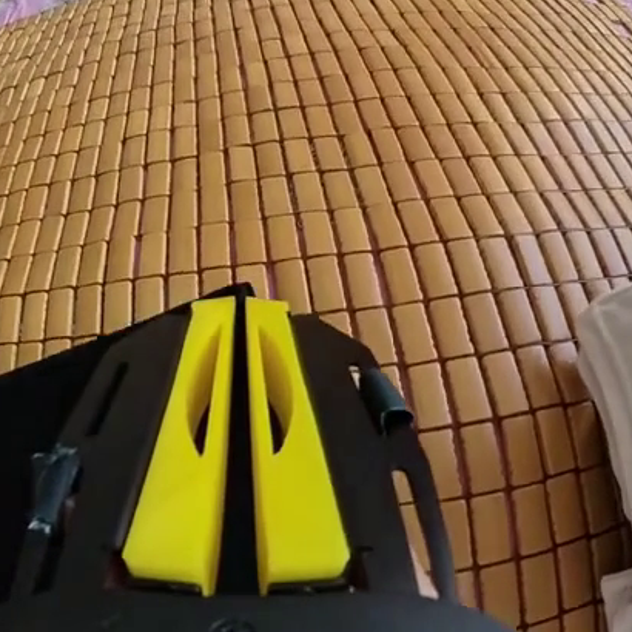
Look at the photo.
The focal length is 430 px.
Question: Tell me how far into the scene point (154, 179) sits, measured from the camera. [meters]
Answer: 0.330 meters

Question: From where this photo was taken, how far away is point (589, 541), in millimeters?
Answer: 213 millimeters

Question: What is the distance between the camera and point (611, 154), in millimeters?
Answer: 335 millimeters

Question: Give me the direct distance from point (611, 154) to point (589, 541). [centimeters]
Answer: 31.4 centimeters

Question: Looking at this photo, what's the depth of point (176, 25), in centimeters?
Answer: 43.8 centimeters

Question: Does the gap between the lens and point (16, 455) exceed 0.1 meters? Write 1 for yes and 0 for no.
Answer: 1

